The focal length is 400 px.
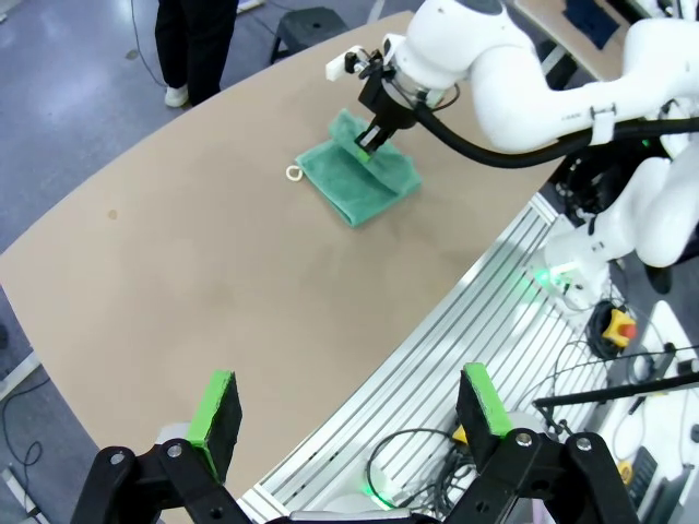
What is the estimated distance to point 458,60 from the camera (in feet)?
1.312

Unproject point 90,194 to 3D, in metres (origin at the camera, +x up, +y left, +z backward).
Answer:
(0.135, 0.472, -0.607)

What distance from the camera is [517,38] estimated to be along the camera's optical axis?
0.375 metres

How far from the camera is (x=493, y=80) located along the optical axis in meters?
0.381

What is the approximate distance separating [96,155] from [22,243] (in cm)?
123.6

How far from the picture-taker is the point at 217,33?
1.171 meters

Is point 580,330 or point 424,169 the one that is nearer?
point 424,169

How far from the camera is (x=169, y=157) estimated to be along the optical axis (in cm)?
66.3

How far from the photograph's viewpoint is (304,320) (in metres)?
0.630

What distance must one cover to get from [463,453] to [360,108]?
739 millimetres

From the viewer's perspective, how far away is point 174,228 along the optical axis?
62.6 cm

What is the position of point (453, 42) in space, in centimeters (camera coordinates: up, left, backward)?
(25.2, -11.6, -38.0)

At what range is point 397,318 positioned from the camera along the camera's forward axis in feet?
2.183

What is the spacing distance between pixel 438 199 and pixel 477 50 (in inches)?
15.48

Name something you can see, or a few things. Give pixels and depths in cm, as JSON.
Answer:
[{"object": "towel", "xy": [355, 185], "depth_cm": 71.5}]

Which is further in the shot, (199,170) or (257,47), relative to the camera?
(257,47)

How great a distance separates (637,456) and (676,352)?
35.5 centimetres

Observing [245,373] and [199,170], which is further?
[199,170]
